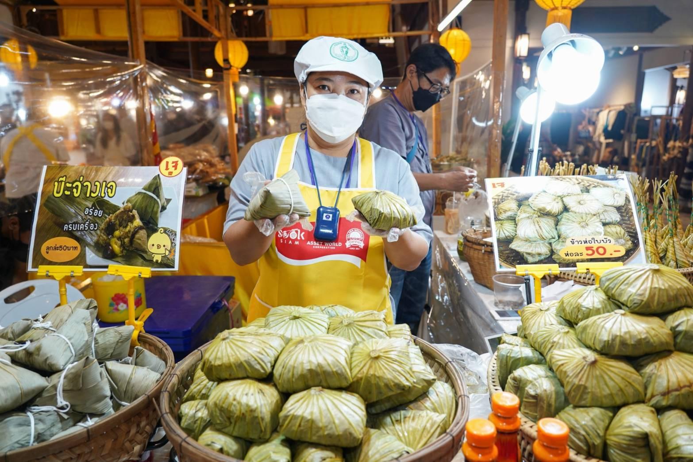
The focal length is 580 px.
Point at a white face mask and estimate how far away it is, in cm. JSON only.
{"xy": [334, 116], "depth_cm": 141.0}
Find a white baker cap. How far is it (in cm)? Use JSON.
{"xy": [337, 59], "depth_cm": 137.9}
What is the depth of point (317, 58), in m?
1.39
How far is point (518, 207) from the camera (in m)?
1.49
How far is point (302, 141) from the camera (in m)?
1.50
